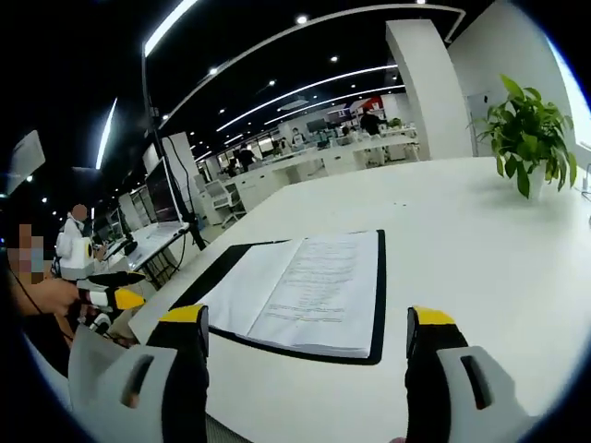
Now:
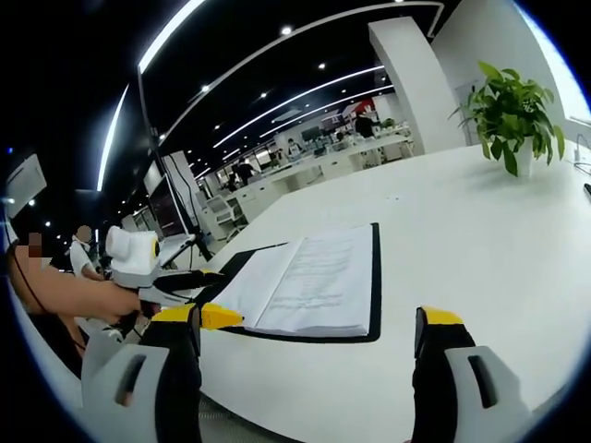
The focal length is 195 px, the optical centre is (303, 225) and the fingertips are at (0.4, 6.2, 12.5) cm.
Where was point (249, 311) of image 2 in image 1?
[241, 317]
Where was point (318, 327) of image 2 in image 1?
[317, 345]
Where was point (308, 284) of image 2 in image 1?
[308, 293]
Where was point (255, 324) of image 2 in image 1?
[247, 332]
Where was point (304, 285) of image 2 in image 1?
[303, 294]
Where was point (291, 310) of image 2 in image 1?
[288, 321]
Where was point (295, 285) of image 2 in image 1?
[293, 292]
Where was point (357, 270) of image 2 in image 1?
[361, 282]
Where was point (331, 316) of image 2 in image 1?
[332, 333]
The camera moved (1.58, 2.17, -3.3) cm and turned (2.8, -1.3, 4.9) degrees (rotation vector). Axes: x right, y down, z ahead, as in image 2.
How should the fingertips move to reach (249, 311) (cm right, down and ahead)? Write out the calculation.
Match in image 1: (241, 317)
Lens distortion: too large to triangulate
Depth ≈ 33.7 cm
Right of the camera ≈ -10.2 cm
Down from the camera ≈ 16.4 cm
From the fingertips = (right, down, depth) − fingertips = (-10.2, 16.4, 33.7) − (0.4, 6.2, 12.5) = (-10.6, 10.2, 21.2) cm
Between the fingers? no
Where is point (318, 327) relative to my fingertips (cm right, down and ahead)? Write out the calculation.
Match in image 1: (317, 345)
Lens distortion: too large to triangulate
Depth ≈ 24.5 cm
Right of the camera ≈ 2.1 cm
Down from the camera ≈ 14.1 cm
From the fingertips = (right, down, depth) − fingertips = (2.1, 14.1, 24.5) − (0.4, 6.2, 12.5) = (1.7, 7.9, 12.0) cm
Between the fingers? no
